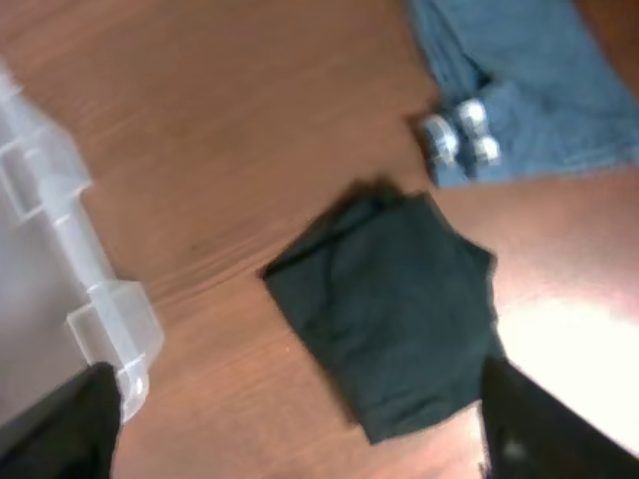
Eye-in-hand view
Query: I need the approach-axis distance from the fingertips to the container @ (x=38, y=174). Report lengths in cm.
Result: ~23.8 cm
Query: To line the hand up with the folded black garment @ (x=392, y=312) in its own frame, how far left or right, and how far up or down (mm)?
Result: 96 mm to the right, 177 mm down
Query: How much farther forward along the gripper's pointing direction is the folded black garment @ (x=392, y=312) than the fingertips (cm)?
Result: ~26.9 cm
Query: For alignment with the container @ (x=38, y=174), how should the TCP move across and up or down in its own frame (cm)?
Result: 17.1 cm to the left, 3.9 cm down
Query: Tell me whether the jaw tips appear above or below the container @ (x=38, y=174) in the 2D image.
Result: below
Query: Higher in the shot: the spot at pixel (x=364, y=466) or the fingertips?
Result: the fingertips
